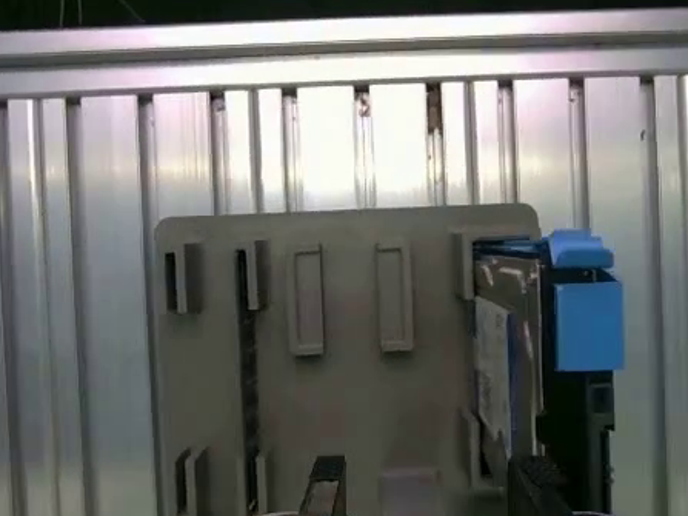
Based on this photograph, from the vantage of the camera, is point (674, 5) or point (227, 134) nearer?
point (227, 134)

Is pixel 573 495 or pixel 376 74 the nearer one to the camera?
pixel 573 495

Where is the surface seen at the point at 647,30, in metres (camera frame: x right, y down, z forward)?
(0.168, -0.127, 0.324)

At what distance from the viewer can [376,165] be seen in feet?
1.105

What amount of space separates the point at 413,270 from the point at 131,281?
0.511 ft

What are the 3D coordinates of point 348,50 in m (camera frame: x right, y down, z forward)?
(0.003, -0.116, 0.340)

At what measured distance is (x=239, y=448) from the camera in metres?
0.311

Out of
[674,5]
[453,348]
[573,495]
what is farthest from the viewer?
[674,5]

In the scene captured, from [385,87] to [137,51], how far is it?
138 millimetres

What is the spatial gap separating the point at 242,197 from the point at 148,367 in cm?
10.7

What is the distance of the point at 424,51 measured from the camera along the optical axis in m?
0.336

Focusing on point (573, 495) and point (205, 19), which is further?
point (205, 19)

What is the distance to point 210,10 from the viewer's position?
1178 mm

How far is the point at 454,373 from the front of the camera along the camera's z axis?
1.073 ft

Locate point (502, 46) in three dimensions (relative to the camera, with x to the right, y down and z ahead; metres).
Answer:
(0.088, -0.118, 0.333)

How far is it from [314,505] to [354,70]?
0.850 ft

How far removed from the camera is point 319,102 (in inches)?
13.32

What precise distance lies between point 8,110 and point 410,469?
29.6 cm

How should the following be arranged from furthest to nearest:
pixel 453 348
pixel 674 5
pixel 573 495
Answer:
pixel 674 5 → pixel 453 348 → pixel 573 495

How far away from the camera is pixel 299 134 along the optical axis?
13.36 inches

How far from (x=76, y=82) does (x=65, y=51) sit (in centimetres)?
1.7

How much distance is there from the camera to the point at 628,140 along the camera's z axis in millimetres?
328

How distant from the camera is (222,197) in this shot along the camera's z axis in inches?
13.58
